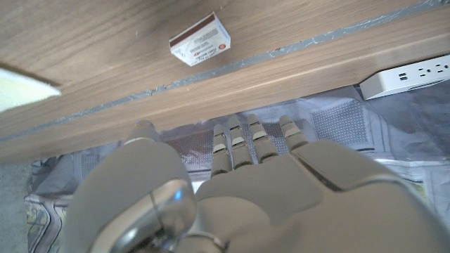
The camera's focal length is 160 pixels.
### Could you tell me how long the matchbox near (x=200, y=40) is in the real world, in millimeters? Leave out the unit.
57

### Not the length, the width: how wide is the matchbox near (x=200, y=40), in millimeters? Leave out the unit.
37

### From the camera's point of view, which is nearer: the matchbox near (x=200, y=40) or the power strip near (x=407, y=70)?
matchbox

